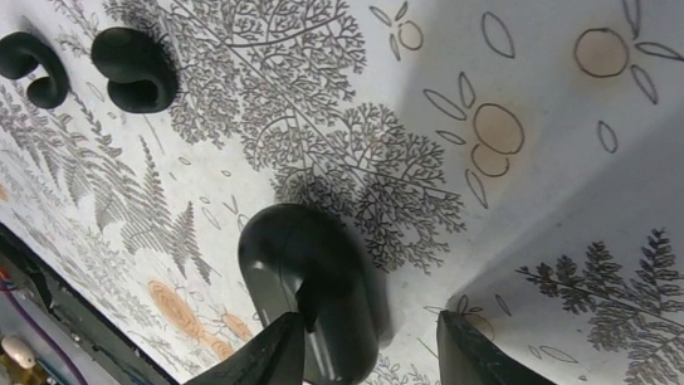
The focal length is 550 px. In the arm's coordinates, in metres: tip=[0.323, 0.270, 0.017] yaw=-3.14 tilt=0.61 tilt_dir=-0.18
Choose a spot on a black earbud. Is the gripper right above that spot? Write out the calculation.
Black earbud: pixel (18, 52)
Going straight down, the gripper lands at: (370, 320)
Error right in the image ≈ -0.153 m
Error up in the image ≈ 0.038 m
Image right, in the arm's axes = (cos(yaw), sin(yaw)) = (cos(-3.14), sin(-3.14)) = (-1.000, -0.002)
Image up, in the arm's axes = (-sin(yaw), cos(yaw)) = (0.002, -1.000)
Move = error right × image right + error up × image up = -0.153 × (-1.000, -0.002) + 0.038 × (0.002, -1.000) = (0.153, -0.038) m
Goal = tip + move = (0.323, 0.270) + (0.153, -0.038) = (0.476, 0.232) m
Length of the move = √(0.153² + (-0.038)²) = 0.158 m
Lined up (within 0.02 m)? 0.158 ≥ 0.02, so no
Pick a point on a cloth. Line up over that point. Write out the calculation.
Cloth: pixel (585, 122)
Going straight down, the gripper lands at: (370, 320)
Error right in the image ≈ 0.037 m
Error up in the image ≈ 0.068 m
Image right, in the arm's axes = (cos(yaw), sin(yaw)) = (cos(-3.14), sin(-3.14)) = (-1.000, -0.002)
Image up, in the arm's axes = (-sin(yaw), cos(yaw)) = (0.002, -1.000)
Move = error right × image right + error up × image up = 0.037 × (-1.000, -0.002) + 0.068 × (0.002, -1.000) = (-0.037, -0.068) m
Goal = tip + move = (0.323, 0.270) + (-0.037, -0.068) = (0.286, 0.202) m
Length of the move = √((-0.037)² + (-0.068)²) = 0.077 m
Lined up before the move (within 0.02 m)? 0.077 ≥ 0.02, so no
